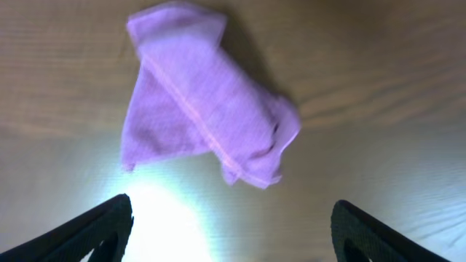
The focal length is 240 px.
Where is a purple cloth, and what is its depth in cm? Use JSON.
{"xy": [201, 111], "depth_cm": 26.0}
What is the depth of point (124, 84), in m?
0.269
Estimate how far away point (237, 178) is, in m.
0.292
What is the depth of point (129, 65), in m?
0.266
